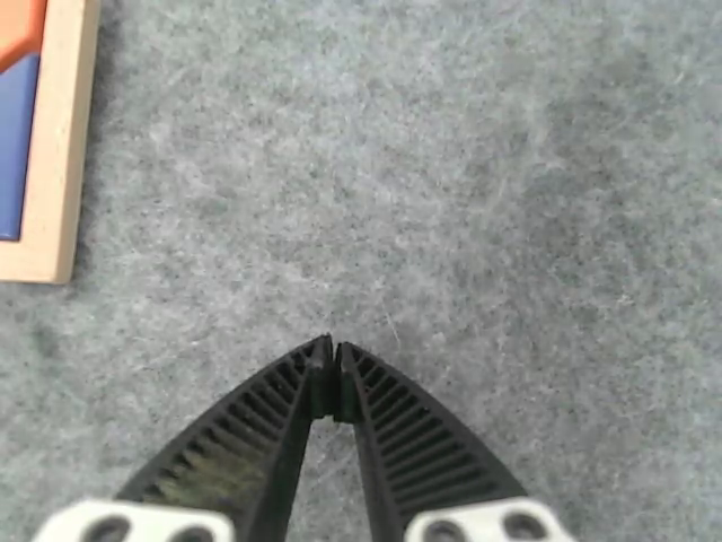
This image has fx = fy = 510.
<question>Let me know the depth of the point at (537,429). Reply in plain English.</question>
<answer>13.8 centimetres from the camera.</answer>
<question>the depth at the point at (164,188)? Reply in plain English.</question>
<answer>I'd say 13.9 centimetres.</answer>
<question>please estimate depth for the point at (660,241)
Reply in plain English.</question>
<answer>Its depth is about 14.7 centimetres.</answer>
